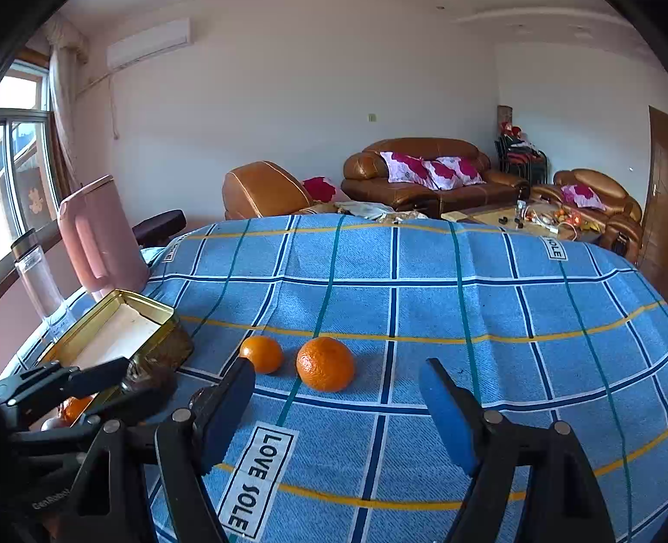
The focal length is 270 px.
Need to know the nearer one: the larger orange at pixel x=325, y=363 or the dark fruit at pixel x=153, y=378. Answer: the dark fruit
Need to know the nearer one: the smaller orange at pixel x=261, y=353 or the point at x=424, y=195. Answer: the smaller orange at pixel x=261, y=353
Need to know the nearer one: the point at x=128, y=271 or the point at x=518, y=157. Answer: the point at x=128, y=271
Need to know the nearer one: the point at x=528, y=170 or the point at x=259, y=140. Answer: the point at x=259, y=140
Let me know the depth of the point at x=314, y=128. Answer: approx. 2.32 meters
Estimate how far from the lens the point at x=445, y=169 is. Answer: approx. 2.30 meters
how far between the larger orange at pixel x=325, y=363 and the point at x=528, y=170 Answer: approx. 3.81 meters
